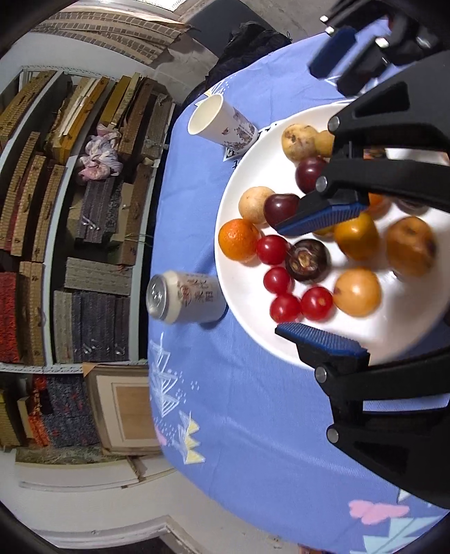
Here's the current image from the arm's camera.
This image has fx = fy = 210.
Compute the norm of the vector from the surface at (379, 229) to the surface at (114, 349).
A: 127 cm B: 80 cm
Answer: A: 127 cm
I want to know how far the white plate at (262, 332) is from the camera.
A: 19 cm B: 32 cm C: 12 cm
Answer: A: 19 cm
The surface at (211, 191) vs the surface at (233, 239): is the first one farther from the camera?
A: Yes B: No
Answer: A: Yes
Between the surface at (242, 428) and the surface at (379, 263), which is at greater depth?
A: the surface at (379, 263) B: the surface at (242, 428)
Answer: B: the surface at (242, 428)
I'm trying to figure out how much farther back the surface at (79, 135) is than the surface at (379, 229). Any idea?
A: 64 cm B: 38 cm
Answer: A: 64 cm
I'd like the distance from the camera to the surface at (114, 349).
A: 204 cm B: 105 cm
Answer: B: 105 cm
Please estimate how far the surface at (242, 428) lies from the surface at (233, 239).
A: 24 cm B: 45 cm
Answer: A: 24 cm
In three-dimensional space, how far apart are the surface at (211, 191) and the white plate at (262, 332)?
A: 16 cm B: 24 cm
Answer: B: 24 cm
